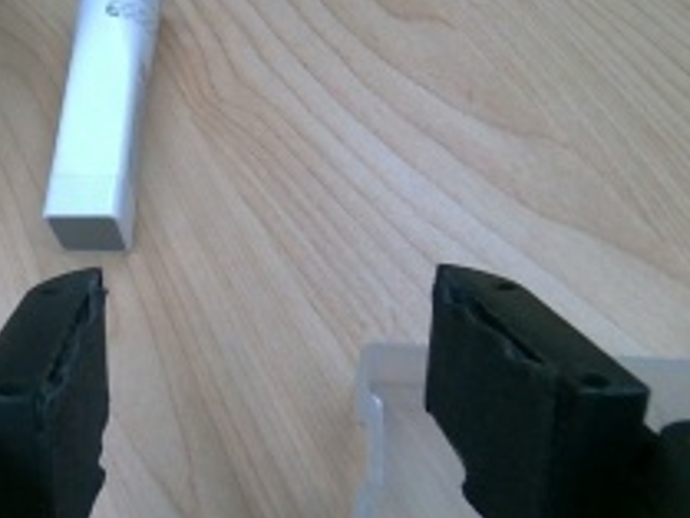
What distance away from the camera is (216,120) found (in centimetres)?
20.1

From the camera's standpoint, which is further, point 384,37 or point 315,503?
point 384,37

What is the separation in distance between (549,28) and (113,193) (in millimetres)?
141

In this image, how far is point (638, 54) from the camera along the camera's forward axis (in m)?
0.227

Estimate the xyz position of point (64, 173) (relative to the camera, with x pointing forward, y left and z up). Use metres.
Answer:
(0.164, 0.067, 0.021)

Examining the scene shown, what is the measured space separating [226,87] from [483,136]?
0.073 metres

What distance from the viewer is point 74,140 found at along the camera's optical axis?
0.169 m

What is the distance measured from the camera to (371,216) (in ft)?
0.625

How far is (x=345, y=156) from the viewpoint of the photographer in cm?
19.9

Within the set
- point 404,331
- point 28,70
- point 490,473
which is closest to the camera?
point 490,473

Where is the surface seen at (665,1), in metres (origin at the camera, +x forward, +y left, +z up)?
(0.238, -0.094, 0.077)

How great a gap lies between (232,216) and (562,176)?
8.7 centimetres

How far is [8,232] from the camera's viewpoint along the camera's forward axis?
178mm

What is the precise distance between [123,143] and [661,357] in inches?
5.31

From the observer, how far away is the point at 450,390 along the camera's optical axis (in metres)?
0.099

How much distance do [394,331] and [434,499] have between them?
0.128 feet

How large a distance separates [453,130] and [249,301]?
0.251ft

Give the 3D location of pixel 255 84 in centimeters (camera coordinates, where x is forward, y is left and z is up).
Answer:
(20.8, 2.6, 5.1)

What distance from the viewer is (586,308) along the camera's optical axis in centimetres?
18.4

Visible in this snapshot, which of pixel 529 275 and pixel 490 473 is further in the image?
pixel 529 275

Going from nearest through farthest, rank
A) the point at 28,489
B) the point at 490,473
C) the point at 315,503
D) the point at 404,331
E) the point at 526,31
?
the point at 28,489
the point at 490,473
the point at 315,503
the point at 404,331
the point at 526,31

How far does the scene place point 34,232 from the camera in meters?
0.178

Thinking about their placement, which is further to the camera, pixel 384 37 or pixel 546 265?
pixel 384 37
